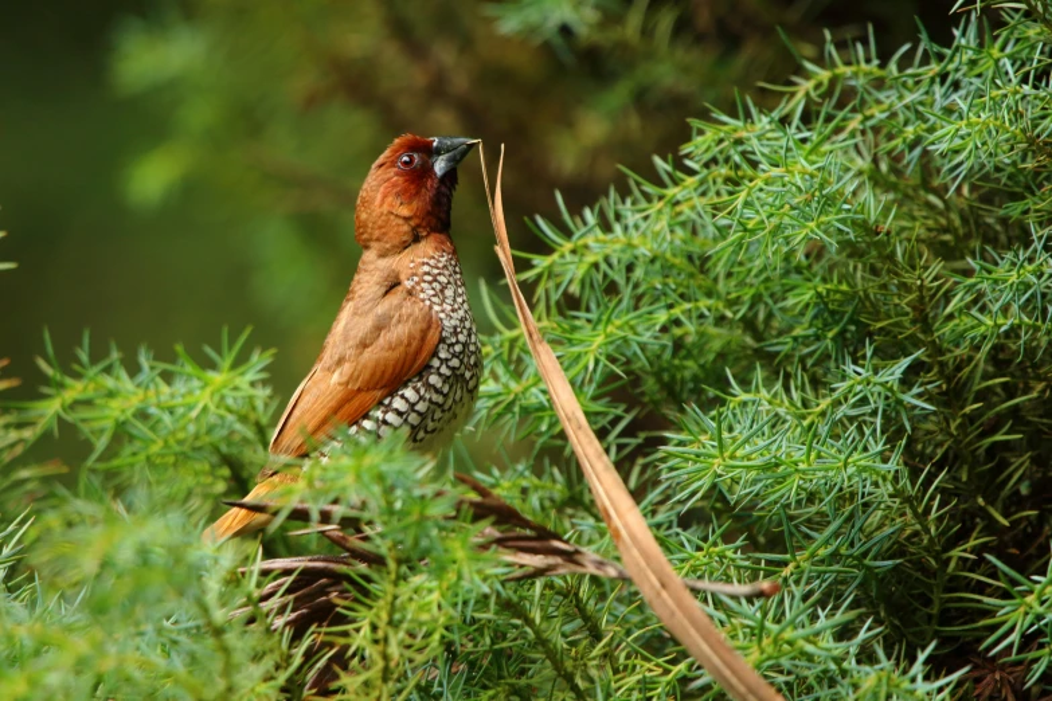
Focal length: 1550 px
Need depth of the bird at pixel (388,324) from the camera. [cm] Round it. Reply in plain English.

From the lens, the bird at pixel (388,324) is about 34 centimetres away.

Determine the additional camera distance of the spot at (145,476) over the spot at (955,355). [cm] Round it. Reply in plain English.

The camera's distance to the spot at (145,476) is greater than its distance to the spot at (955,355) by 4 centimetres.

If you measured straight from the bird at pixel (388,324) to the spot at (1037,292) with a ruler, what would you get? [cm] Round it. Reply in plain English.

In the real scene, the bird at pixel (388,324) and the spot at (1037,292) are separated by 14 centimetres, point to point.

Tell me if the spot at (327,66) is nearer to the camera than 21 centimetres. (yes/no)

No.

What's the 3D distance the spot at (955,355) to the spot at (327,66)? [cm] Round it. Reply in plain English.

The direct distance between the spot at (955,355) and the spot at (327,66) works out to 23 centimetres.

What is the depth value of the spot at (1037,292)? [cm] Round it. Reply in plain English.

From the viewpoint of this photo, the spot at (1037,292) is 26 centimetres away.

